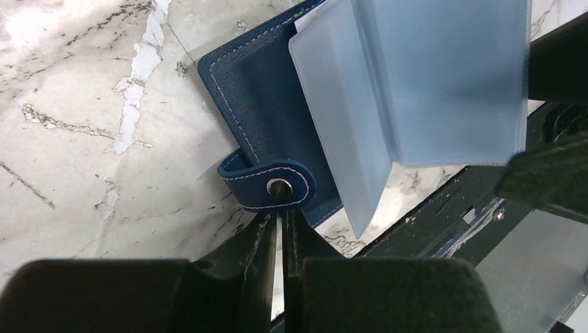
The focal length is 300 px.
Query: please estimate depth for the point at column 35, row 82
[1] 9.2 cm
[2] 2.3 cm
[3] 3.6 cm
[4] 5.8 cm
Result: [1] 9.2 cm
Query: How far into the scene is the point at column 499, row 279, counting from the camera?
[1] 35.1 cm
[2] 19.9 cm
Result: [1] 35.1 cm
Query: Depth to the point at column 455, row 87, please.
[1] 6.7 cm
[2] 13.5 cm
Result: [2] 13.5 cm
